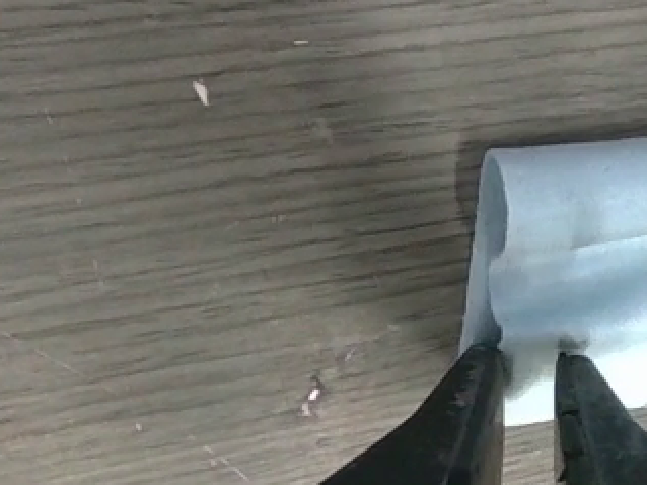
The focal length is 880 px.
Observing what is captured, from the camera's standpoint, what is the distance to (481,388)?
0.121 m

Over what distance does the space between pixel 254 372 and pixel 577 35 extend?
7.1 centimetres

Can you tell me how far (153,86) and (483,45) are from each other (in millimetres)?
41

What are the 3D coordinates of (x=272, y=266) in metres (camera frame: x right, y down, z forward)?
(-0.006, 0.004, 0.130)

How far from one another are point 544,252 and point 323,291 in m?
0.033

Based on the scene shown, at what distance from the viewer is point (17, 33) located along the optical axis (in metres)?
0.107

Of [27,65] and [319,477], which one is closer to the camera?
[27,65]

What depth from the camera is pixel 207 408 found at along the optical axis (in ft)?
0.476

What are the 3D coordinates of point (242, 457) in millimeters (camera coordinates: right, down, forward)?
(-13, 36, 153)

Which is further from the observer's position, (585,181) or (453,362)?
(453,362)

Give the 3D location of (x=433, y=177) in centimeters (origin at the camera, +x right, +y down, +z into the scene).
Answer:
(1.6, -0.9, 12.4)

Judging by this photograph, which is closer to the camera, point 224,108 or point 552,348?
point 224,108

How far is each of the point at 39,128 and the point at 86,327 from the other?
0.031 m

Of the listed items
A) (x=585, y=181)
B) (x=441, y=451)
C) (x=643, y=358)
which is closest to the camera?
(x=441, y=451)

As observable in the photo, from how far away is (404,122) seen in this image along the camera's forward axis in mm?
119

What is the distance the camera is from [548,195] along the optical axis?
11.9cm

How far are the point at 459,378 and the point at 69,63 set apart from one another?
0.064 m

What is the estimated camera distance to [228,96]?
0.114m

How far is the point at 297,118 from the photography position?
0.117 meters

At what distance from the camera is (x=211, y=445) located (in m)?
0.150

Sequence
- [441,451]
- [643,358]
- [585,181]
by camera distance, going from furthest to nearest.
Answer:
[643,358], [585,181], [441,451]

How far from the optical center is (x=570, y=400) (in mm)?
111

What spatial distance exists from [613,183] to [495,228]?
0.059 ft
